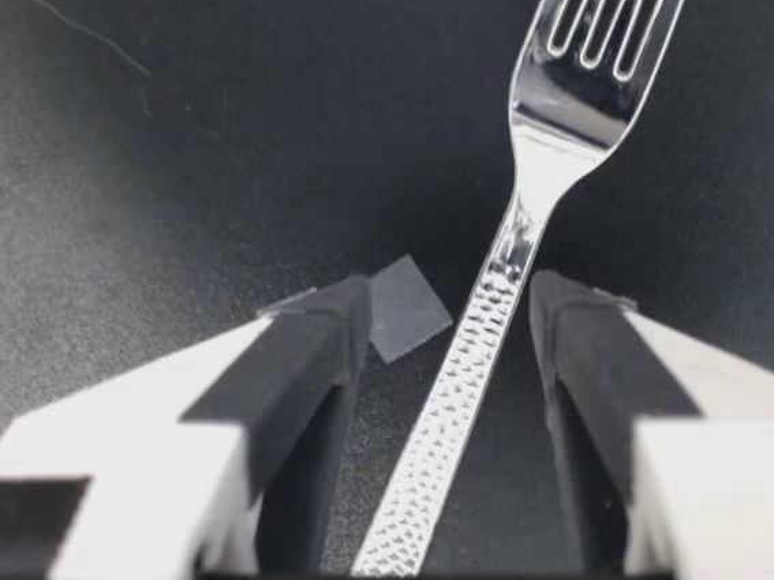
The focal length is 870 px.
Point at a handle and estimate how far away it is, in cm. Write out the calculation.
Position in the image: (407, 513)
Opposite edges: (436, 382), (481, 401)
Size in pixels = sqrt((481 - 436)^2 + (401 - 382)^2) = 49 px
Actual size ≈ 1.1 cm
Distance = focal length * actual size / size in pixels = 870 * 1.1 / 49 = 19.5 cm
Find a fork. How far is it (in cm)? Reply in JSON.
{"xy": [602, 29], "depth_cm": 16.4}
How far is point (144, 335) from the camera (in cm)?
19.9
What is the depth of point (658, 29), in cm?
16.4
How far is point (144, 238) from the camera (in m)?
0.192
